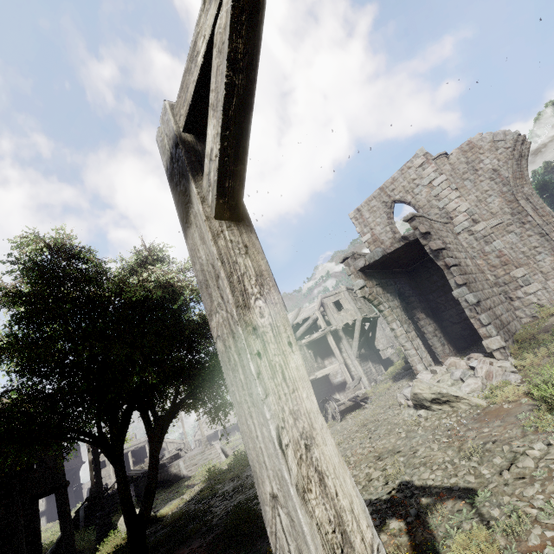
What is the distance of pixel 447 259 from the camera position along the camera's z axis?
37.3ft

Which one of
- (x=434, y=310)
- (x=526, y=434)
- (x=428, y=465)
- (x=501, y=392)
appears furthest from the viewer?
(x=434, y=310)

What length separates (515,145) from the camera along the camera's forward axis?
13.5 m

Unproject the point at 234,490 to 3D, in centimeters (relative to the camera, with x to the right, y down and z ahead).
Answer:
(-190, 948, 1230)

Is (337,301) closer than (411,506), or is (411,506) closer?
(411,506)

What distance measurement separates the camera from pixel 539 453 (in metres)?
4.75

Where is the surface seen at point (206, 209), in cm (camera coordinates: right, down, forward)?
(-36, -34, 140)

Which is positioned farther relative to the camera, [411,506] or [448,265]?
[448,265]

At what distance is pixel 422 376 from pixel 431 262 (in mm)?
7879

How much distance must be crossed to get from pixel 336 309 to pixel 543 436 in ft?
62.0

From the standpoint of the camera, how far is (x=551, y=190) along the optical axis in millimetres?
57594

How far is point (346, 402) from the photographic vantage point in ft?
48.4

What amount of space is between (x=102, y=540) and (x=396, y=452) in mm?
16414

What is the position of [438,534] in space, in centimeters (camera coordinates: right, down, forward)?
(245, 390, 420)

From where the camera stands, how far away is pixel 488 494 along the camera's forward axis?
172 inches

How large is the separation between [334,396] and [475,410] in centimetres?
1676

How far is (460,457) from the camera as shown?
5590mm

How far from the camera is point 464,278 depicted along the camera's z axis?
11477 millimetres

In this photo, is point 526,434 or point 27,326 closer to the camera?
point 526,434

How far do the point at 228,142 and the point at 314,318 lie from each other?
21577 mm

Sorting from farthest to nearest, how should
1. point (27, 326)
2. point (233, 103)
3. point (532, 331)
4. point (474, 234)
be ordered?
point (474, 234)
point (532, 331)
point (27, 326)
point (233, 103)

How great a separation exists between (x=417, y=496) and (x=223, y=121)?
22.8ft

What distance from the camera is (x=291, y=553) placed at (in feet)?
3.12
